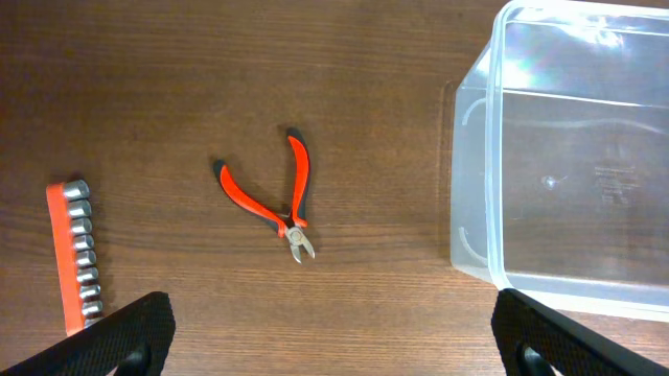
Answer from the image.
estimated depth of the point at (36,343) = 26.0 centimeters
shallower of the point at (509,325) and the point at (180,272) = the point at (509,325)
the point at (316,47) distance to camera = 30.9 centimeters
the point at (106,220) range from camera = 27.8 centimeters
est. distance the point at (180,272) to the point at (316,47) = 22.7 centimeters
